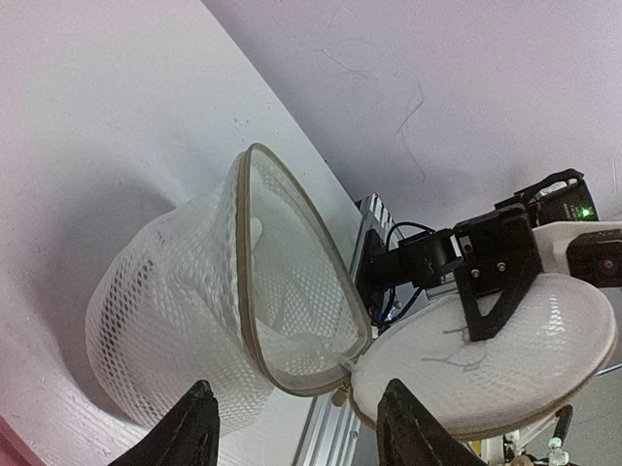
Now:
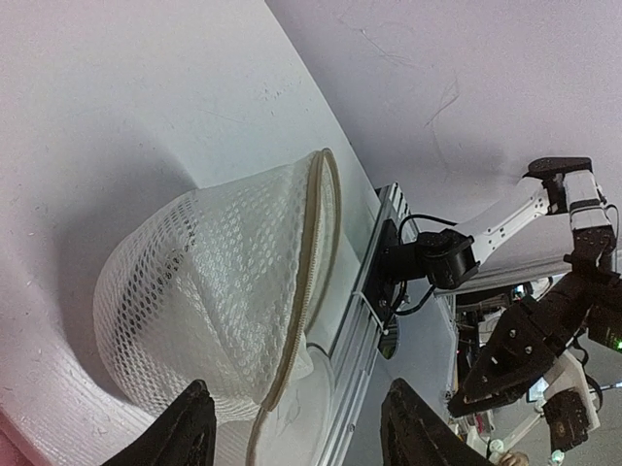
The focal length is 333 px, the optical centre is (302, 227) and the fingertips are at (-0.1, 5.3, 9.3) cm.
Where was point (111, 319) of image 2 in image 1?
[97, 333]
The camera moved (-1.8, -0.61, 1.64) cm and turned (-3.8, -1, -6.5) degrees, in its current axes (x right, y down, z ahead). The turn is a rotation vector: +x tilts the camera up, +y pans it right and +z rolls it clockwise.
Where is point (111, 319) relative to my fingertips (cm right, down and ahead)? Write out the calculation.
In image 1: (97, 333)
Lens distortion: too large to triangulate
Depth by eye ~ 15.2 cm
Right of the camera ~ -10.2 cm
Down from the camera ~ 4.9 cm
From the fingertips = (right, down, depth) - fingertips = (-10.2, 4.9, 15.2) - (-0.1, 5.3, 9.3) = (-10.1, -0.4, 5.9) cm
Between the fingers? no
